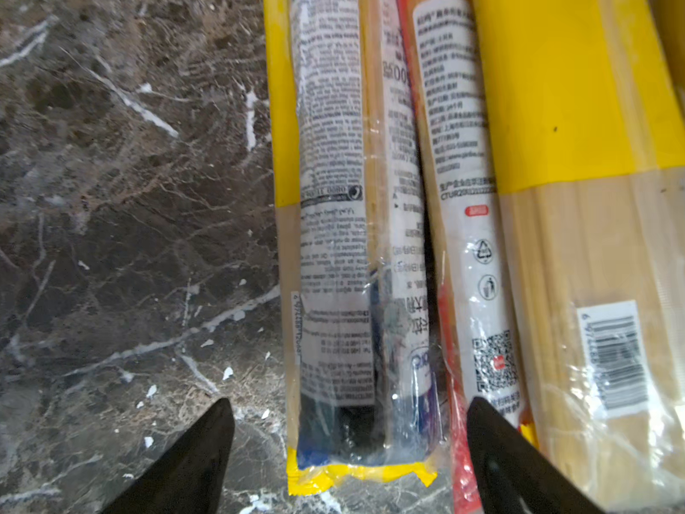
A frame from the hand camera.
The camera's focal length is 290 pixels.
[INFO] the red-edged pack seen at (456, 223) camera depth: 133 mm
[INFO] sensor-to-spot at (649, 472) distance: 111 mm
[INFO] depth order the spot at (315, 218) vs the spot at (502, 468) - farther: the spot at (315, 218)
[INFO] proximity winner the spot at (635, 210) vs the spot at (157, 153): the spot at (635, 210)
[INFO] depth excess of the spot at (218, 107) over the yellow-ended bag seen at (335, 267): 69 mm
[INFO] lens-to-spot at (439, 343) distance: 147 mm
